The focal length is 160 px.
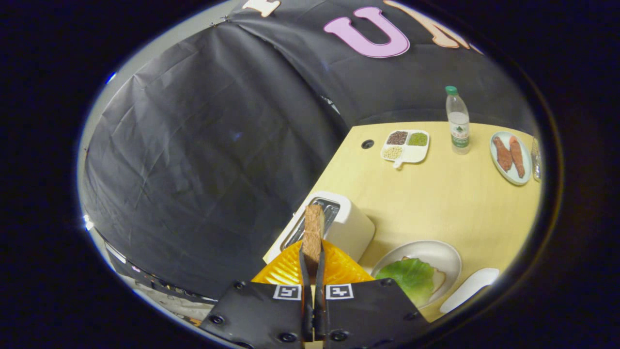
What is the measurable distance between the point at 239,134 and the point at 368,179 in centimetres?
57.8

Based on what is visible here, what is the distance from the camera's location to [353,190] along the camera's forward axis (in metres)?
0.48

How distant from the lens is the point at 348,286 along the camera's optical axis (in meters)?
0.07

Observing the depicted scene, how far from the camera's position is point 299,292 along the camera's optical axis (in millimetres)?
60

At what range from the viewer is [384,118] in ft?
2.12

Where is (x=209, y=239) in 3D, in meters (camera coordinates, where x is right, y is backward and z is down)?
(-0.516, -0.604, 0.329)

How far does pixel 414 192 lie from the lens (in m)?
0.34

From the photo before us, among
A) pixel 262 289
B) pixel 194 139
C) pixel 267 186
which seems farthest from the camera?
pixel 267 186

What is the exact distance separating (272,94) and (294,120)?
0.20m

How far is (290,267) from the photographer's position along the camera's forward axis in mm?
91

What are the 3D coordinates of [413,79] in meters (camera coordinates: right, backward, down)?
(0.354, -0.365, -0.418)

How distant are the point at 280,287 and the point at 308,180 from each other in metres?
0.81

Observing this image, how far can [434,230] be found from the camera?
10.08 inches

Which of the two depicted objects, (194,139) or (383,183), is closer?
(383,183)

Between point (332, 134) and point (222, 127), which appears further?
point (332, 134)

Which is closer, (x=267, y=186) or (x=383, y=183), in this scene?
(x=383, y=183)

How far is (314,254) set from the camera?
0.362ft

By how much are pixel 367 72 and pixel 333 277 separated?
696 millimetres

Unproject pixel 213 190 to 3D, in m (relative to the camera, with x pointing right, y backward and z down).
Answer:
(-0.448, -0.604, 0.048)

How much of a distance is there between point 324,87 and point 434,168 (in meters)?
0.62

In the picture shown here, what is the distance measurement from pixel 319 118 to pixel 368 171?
1.505ft

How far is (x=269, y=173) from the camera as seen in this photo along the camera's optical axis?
0.75 metres

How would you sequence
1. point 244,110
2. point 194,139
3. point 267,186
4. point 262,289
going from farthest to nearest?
1. point 267,186
2. point 244,110
3. point 194,139
4. point 262,289
